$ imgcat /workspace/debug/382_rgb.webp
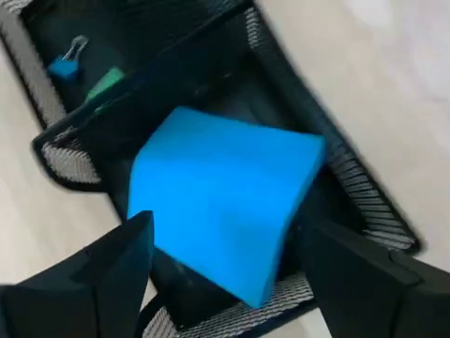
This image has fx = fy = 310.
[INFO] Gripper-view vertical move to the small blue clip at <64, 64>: up
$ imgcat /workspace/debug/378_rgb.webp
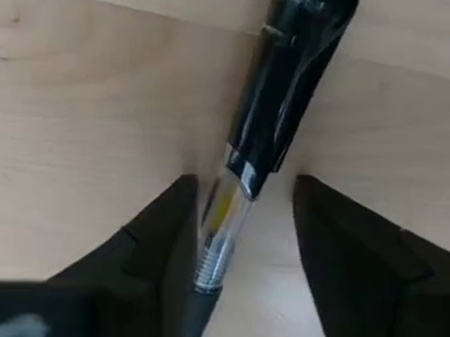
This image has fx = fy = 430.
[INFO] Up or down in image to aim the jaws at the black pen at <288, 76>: up
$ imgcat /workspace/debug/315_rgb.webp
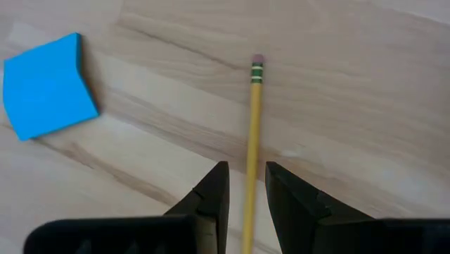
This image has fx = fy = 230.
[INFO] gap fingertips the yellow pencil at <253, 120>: 5.4 cm
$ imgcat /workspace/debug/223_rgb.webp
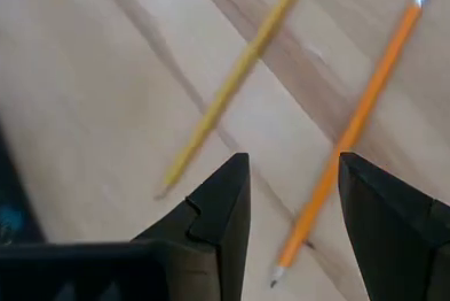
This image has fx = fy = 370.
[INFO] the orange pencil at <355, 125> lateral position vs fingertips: 4.0 cm right
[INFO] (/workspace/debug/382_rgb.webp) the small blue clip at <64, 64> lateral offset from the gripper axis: 8.8 cm left
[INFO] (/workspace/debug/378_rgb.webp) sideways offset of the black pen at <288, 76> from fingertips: 0.4 cm right
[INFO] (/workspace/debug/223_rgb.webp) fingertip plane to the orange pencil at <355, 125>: 8.4 cm
